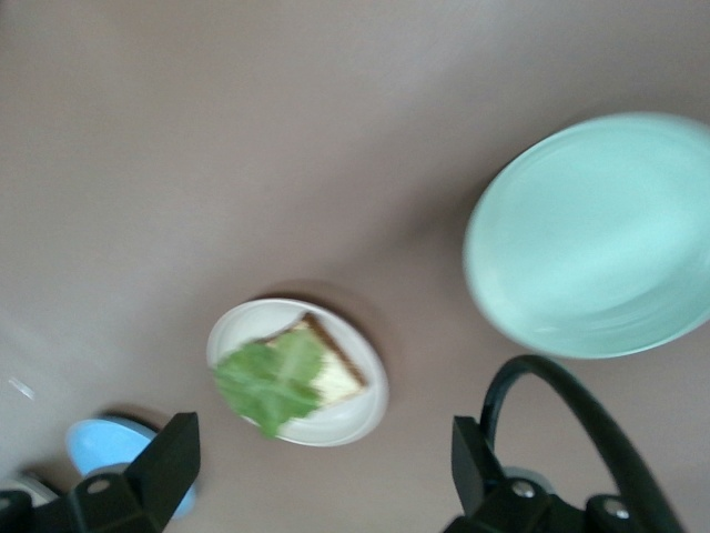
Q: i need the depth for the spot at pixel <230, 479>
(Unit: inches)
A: Around 24.2in.
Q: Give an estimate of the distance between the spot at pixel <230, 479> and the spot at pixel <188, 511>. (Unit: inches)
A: Around 5.4in.
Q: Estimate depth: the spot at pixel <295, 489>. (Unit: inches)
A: Around 23.1in.
